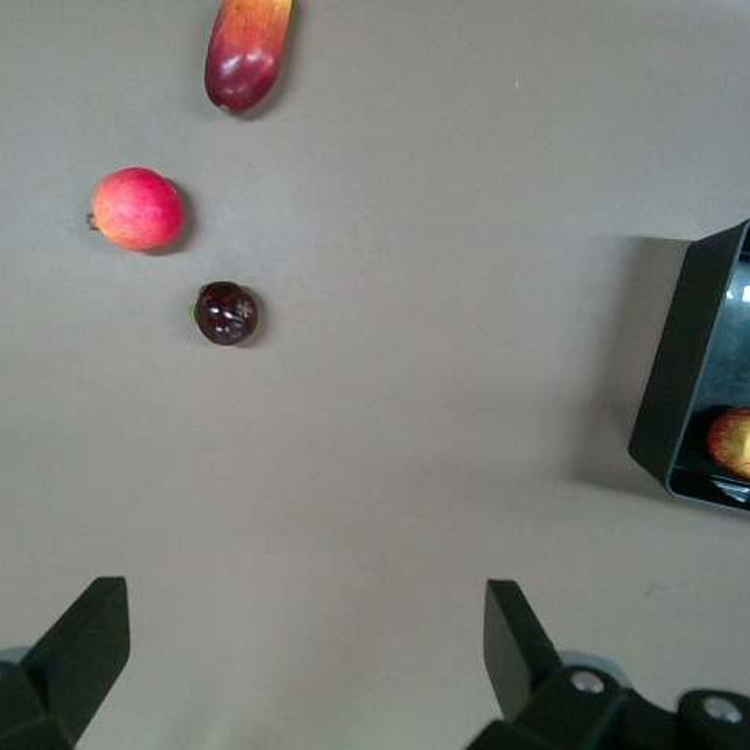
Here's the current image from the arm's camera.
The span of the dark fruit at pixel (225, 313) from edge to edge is 58 mm.
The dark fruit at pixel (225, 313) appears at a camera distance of 561 mm.
